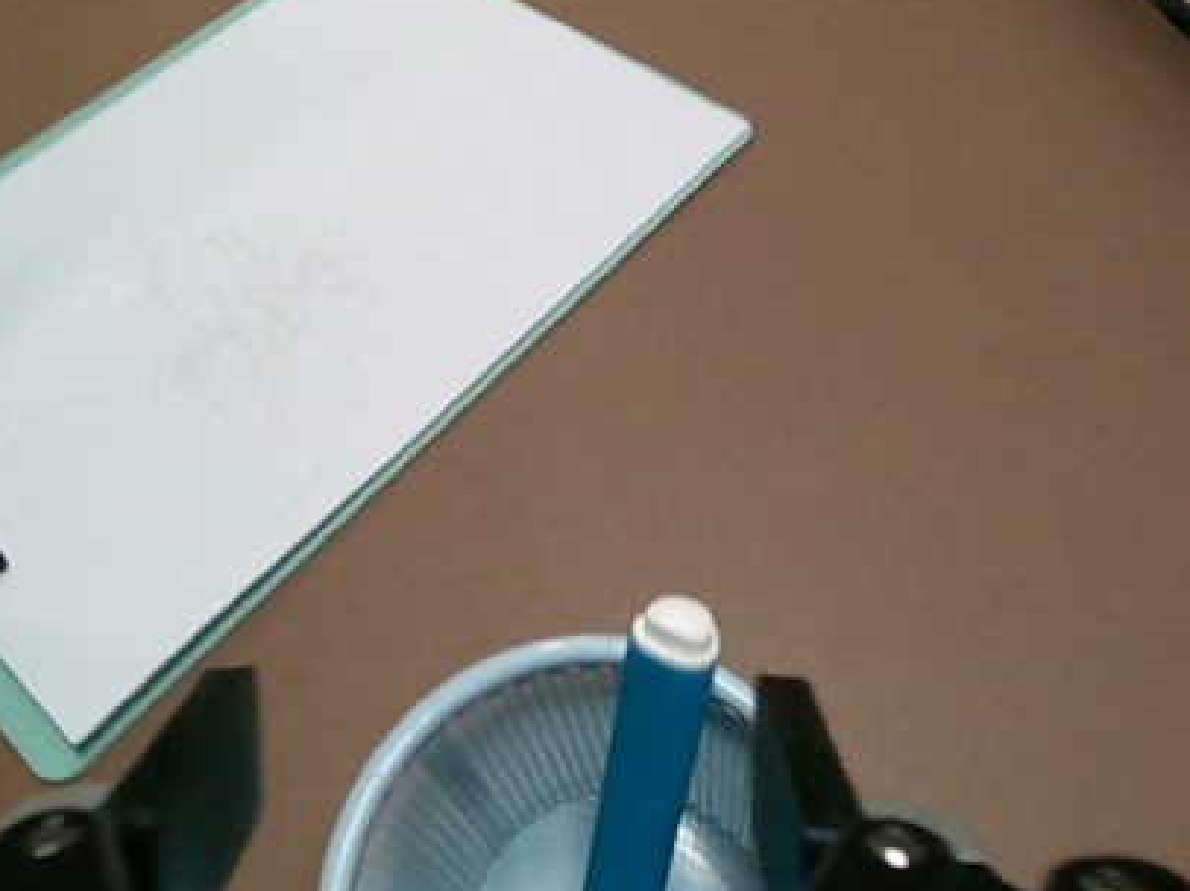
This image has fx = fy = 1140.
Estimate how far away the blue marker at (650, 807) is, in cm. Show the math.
True size ≈ 1.5 cm
Opposite edges: (598, 798), (681, 813)
Size in the image = √((681 − 598)² + (813 − 798)²) = 84 px
Depth = focal length × true size ÷ size in the image = 1140 × 1.5 ÷ 84 = 20.4 cm
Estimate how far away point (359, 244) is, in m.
0.397
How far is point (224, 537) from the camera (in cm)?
33.0
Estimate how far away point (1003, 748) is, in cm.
28.3
